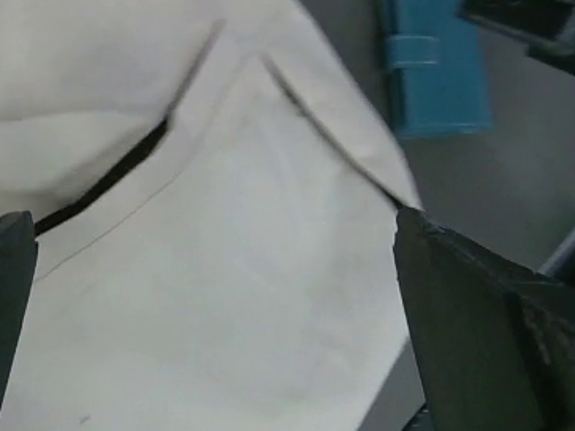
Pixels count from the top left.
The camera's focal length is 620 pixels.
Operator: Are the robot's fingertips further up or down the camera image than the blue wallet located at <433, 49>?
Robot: down
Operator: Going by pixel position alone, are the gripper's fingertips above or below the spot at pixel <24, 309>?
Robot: above
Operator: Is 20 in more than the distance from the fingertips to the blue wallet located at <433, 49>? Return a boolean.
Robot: true
